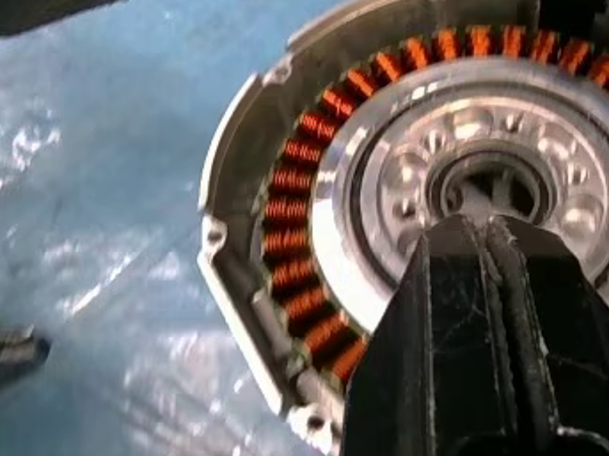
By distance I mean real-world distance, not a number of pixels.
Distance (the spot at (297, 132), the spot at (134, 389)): 59 mm.
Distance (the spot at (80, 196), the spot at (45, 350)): 69 mm.
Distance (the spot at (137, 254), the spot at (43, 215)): 27 mm.
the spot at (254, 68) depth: 175 mm.
